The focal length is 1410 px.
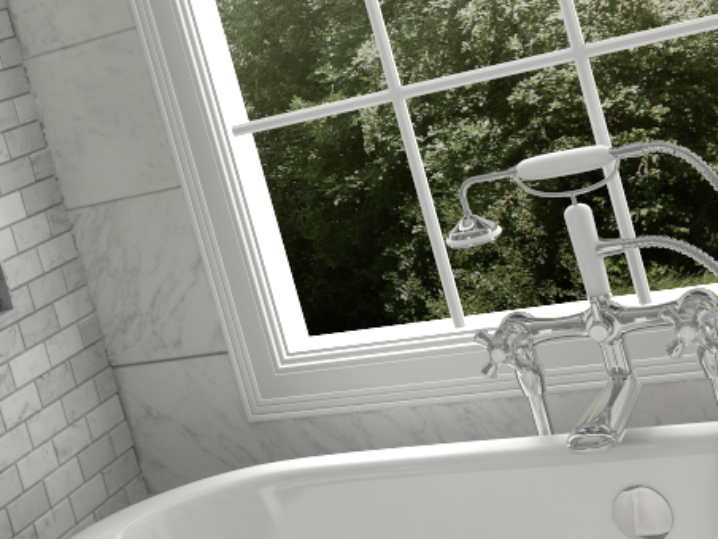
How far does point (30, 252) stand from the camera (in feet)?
10.2

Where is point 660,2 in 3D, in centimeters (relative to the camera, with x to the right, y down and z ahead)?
(159, -142, 764)

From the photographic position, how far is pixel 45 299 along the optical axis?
3129 millimetres

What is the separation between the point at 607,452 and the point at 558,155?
1.72ft

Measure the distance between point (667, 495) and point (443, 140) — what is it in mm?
5904

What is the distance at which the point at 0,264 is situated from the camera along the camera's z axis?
3006 millimetres

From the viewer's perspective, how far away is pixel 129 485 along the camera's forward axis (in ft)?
10.9

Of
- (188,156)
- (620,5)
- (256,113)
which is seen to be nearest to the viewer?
(188,156)

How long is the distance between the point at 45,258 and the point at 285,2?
556 cm

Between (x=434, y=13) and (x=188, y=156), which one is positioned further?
(x=434, y=13)

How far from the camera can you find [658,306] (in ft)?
8.51

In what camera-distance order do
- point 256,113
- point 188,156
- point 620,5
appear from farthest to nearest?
point 256,113 > point 620,5 > point 188,156

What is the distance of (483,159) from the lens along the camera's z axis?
27.2 ft

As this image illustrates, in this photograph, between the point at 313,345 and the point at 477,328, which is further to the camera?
the point at 313,345

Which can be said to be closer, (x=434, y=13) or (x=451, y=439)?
(x=451, y=439)

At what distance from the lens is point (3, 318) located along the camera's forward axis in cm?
299

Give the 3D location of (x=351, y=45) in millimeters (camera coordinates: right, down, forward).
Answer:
(-37, -1333, 8379)

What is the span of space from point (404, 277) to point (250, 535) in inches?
232

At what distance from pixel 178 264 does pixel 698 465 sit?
121cm

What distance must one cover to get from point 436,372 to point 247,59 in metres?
5.95

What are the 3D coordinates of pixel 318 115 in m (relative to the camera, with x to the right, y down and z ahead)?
(-0.08, -0.32, 2.95)

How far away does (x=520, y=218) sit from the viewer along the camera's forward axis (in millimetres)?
8303

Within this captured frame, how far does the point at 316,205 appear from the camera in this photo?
346 inches
